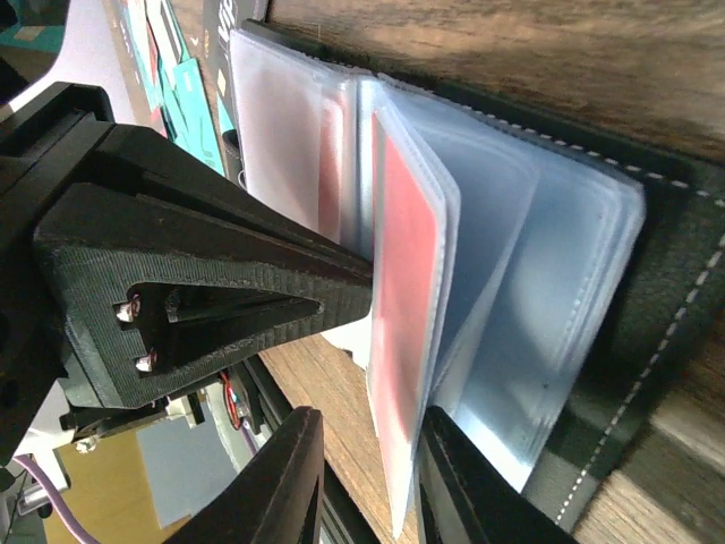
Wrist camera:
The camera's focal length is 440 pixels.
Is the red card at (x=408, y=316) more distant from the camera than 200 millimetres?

no

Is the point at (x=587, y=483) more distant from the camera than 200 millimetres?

no

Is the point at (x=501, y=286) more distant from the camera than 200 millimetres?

no

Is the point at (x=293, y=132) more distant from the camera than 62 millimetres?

yes

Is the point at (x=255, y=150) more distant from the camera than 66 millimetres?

yes

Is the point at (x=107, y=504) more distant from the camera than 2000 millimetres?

yes

